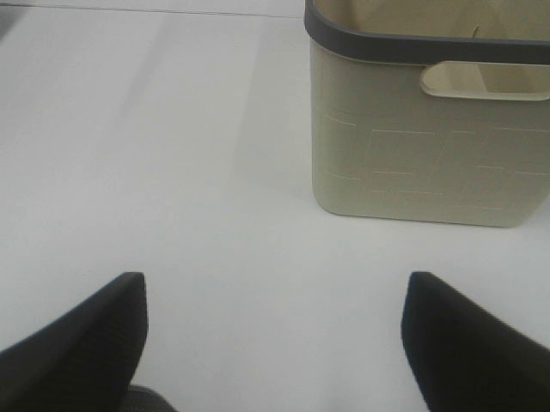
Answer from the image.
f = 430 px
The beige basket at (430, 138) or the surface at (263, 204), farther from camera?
The surface at (263, 204)
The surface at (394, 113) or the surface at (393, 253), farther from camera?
The surface at (393, 253)
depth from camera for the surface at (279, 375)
33.3 centimeters
